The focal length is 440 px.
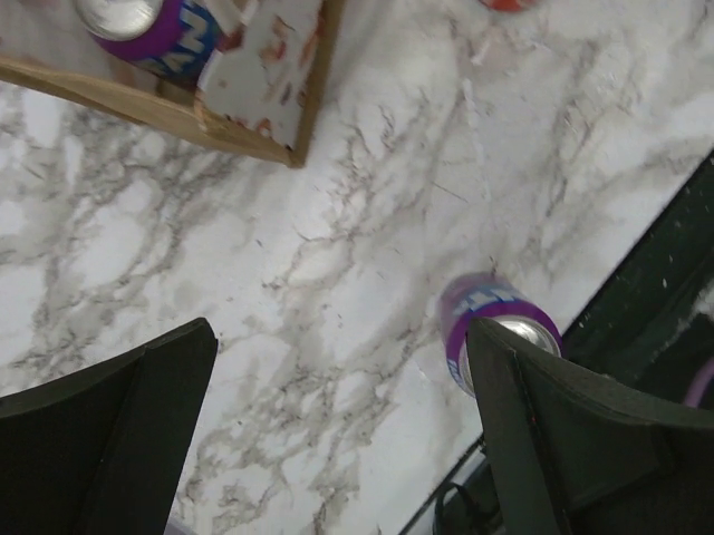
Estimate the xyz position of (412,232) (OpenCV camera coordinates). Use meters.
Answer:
(0.040, -0.032, 0.343)

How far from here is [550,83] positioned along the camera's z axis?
0.315 meters

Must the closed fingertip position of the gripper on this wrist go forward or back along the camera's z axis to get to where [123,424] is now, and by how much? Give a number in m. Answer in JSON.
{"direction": "back", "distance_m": 0.058}

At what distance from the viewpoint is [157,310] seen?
37.8 cm

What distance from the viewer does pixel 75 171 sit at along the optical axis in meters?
0.365

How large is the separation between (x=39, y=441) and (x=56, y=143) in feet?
1.260

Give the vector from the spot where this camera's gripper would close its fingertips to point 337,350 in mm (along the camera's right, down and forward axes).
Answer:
(-13, 46, 218)

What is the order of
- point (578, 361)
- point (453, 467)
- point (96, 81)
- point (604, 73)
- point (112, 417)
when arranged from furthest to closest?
1. point (453, 467)
2. point (578, 361)
3. point (604, 73)
4. point (96, 81)
5. point (112, 417)

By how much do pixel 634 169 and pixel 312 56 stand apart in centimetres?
24.8

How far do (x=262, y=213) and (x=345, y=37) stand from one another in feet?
0.484

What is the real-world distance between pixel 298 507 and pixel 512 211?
12.59 inches

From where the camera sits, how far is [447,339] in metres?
0.257

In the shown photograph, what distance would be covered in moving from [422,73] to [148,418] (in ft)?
0.991

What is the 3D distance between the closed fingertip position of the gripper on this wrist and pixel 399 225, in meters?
0.206

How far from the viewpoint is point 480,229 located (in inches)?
13.28

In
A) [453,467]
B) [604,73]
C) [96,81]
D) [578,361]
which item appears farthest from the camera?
[453,467]

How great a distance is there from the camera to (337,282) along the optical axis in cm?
35.7

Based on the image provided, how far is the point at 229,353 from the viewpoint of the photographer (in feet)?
1.239

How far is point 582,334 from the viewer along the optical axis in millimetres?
343

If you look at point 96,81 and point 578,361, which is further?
point 578,361

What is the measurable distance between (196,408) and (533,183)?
28.6cm

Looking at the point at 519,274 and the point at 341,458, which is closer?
the point at 519,274

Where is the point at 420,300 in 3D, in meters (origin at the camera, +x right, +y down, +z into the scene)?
(0.047, 0.022, 0.352)

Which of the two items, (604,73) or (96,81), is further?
(604,73)

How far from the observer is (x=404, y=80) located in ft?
1.067

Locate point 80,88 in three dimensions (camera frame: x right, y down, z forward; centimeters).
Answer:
(-14.0, -9.2, 21.6)

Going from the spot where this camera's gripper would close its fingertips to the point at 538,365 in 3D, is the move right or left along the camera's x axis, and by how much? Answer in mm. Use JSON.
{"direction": "right", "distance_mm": 47}
